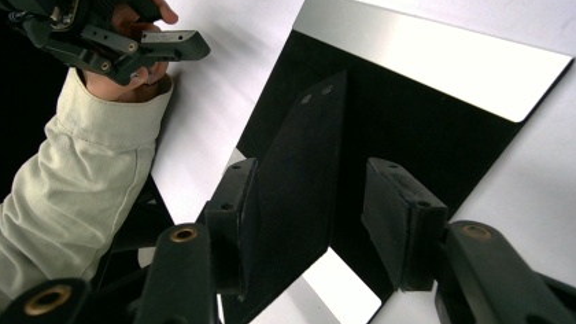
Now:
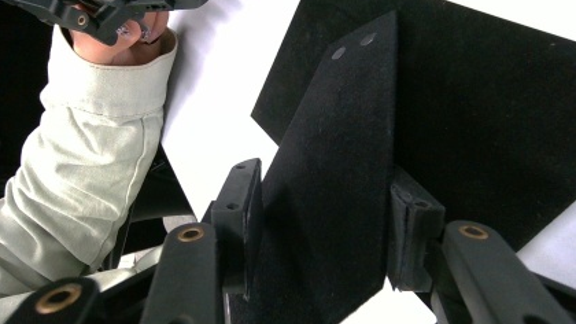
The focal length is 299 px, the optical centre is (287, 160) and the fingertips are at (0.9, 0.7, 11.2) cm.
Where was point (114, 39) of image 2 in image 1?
[128, 81]
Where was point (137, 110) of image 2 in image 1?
[134, 141]
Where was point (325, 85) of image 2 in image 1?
[295, 122]
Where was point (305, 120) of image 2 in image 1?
[279, 148]
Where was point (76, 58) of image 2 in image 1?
[87, 95]
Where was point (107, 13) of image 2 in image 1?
[125, 61]
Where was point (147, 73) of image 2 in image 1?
[147, 109]
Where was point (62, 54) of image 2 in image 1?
[74, 91]
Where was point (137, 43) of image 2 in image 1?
[142, 84]
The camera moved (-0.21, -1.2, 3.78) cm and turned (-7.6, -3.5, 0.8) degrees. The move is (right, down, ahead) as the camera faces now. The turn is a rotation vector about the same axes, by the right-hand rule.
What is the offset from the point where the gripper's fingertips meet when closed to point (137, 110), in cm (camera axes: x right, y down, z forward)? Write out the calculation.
Match in image 1: (134, 141)
Lens distortion: small, but the point shifts too little to triangulate reliably
Depth by eye ≈ 28.5 cm
Right of the camera = (x - centre x) * depth / focal length = (137 - 287) * 28.5 / 299 = -14.3 cm
Down from the camera = (y - centre y) * depth / focal length = (110 - 160) * 28.5 / 299 = -4.8 cm
Offset = (right, down, depth) - fingertips = (-14.3, -4.8, 28.5) - (0.9, 0.7, 11.2) = (-15.2, -5.5, 17.3) cm
Would the fingertips close on that exact spot? no
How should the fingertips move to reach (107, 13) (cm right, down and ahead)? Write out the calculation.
Match in image 1: (125, 61)
Lens distortion: small
Corrected for the turn = (125, 61) rotated by (7.6, 3.5, -0.8) degrees = (138, 21)
Parallax in x = 138 - 107 = 31 px
Pixels from centre = 138 - 287 = -149 px
Depth = (focal length * move right - pixels from centre * move ahead) / parallax = (299 * (-0.21) - (-149) * 3.78) / 31 = (-62.79 - (-563.22)) / 31 = 500.43 / 31 = 16.1 cm
Right of the camera = (x - centre x) * depth / focal length = (107 - 287) * 16.1 / 299 = -9.7 cm
Down from the camera = (y - centre y) * depth / focal length = (13 - 160) * 16.1 / 299 = -7.9 cm
Offset = (right, down, depth) - fingertips = (-9.7, -7.9, 16.1) - (0.9, 0.7, 11.2) = (-10.6, -8.6, 4.9) cm
Would the fingertips close on that exact spot? no
